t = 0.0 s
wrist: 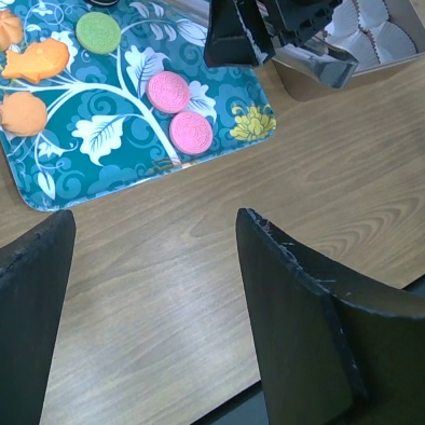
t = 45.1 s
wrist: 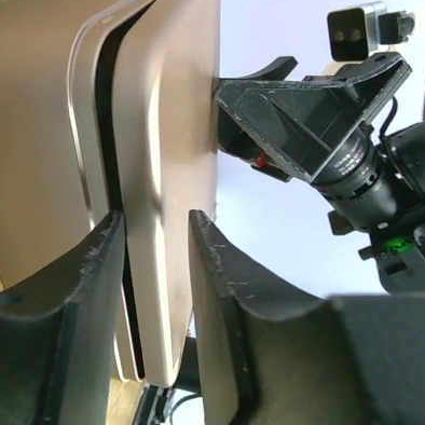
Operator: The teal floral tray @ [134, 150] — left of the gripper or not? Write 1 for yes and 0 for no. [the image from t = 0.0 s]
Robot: 1
